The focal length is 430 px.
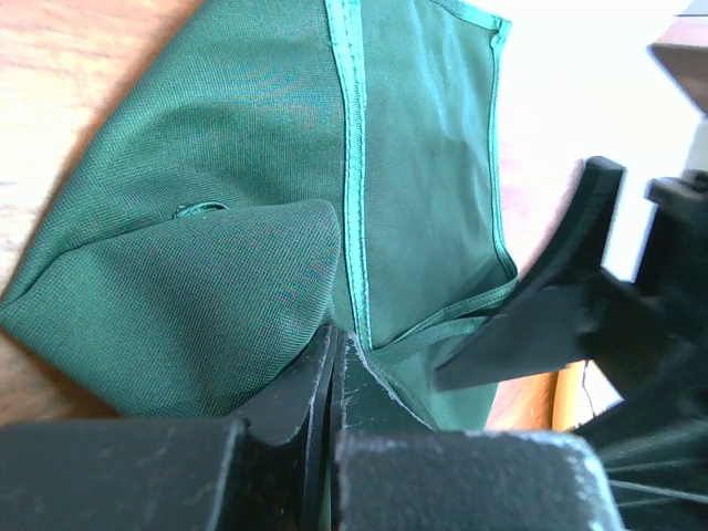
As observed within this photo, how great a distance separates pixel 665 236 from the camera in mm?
161

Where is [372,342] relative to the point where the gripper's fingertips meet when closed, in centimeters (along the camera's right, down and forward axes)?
(1.3, 0.5, 2.8)

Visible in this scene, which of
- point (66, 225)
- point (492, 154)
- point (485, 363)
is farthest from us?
point (492, 154)

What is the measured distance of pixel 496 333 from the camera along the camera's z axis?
0.641 ft

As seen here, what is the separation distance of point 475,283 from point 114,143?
20.7 centimetres

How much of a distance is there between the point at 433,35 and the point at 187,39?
0.14 metres

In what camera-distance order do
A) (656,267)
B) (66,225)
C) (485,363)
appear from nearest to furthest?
(66,225) → (656,267) → (485,363)

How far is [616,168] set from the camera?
165mm

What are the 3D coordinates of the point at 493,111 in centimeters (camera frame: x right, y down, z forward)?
(8.3, -9.9, 26.9)

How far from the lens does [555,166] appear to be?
1.356 feet

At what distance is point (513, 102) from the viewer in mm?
313

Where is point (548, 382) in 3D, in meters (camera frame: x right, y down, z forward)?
(0.186, 0.113, 0.427)

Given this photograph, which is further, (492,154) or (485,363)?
(492,154)

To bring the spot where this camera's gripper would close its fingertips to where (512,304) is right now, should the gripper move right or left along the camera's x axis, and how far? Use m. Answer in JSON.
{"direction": "right", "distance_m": 0.075}

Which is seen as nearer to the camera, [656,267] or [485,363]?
[656,267]

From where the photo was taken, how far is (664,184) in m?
0.16

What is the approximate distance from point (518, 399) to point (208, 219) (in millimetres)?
317

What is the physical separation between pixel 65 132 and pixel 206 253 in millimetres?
39

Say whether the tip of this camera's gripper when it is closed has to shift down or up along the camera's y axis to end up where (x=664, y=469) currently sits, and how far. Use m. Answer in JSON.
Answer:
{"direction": "down", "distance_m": 0.039}

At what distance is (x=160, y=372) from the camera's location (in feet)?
0.32

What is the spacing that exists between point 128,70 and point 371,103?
94 mm

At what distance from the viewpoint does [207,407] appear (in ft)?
0.34

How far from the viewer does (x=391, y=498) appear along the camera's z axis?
30 mm

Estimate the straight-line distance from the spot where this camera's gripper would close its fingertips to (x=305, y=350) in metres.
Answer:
0.03

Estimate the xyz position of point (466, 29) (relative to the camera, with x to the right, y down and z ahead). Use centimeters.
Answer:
(5.8, -13.2, 23.6)

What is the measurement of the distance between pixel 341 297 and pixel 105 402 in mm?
81

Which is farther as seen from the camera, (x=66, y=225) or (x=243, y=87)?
(x=243, y=87)
